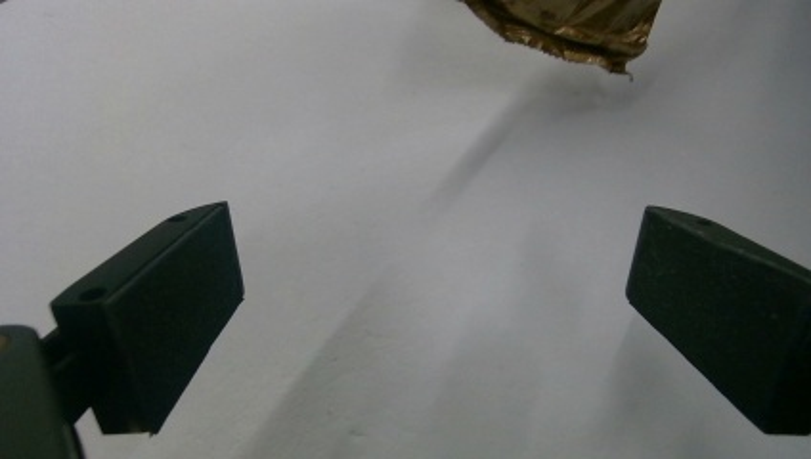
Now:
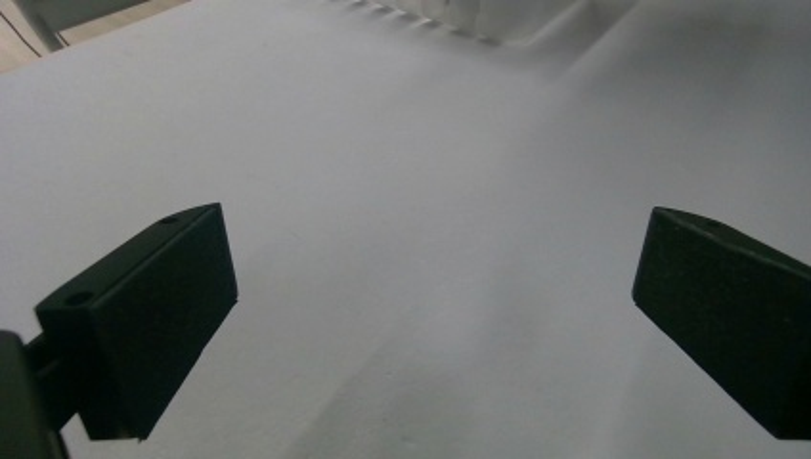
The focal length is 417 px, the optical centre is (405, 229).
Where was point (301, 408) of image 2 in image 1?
[241, 405]
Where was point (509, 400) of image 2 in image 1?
[472, 380]
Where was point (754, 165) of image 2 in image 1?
[750, 91]
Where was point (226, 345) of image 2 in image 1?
hidden
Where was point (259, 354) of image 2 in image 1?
hidden
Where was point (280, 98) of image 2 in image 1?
[219, 55]
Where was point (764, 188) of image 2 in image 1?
[760, 117]
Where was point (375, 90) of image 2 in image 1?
[325, 37]
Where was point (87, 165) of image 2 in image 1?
[3, 147]
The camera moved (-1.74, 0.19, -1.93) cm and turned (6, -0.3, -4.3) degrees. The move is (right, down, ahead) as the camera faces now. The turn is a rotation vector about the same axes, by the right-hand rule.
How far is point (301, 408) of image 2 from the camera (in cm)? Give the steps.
In image 1: (241, 405)
Lens distortion: small
With the camera's turn undone = (241, 405) rotated by (-6, 0.3, 4.3) degrees = (220, 445)
Disparity in x = 220 - 301 = -81 px
Pixels from centre = 220 - 405 = -185 px
Depth = (focal length * move right - pixels from centre * move ahead) / disparity = (417 * (-1.74) - (-185) * (-1.93)) / (-81) = (-725.58 - 357.05) / (-81) = -1082.63 / (-81) = 13.4 cm
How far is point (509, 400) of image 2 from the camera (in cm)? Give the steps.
In image 1: (472, 380)
Lens distortion: small
With the camera's turn undone = (472, 380) rotated by (-6, 0.3, 4.3) degrees = (464, 437)
Disparity in x = 464 - 509 = -45 px
Pixels from centre = 464 - 405 = 59 px
Depth = (focal length * move right - pixels from centre * move ahead) / disparity = (417 * (-1.74) - 59 * (-1.93)) / (-45) = (-725.58 - (-113.87)) / (-45) = -611.71 / (-45) = 13.6 cm
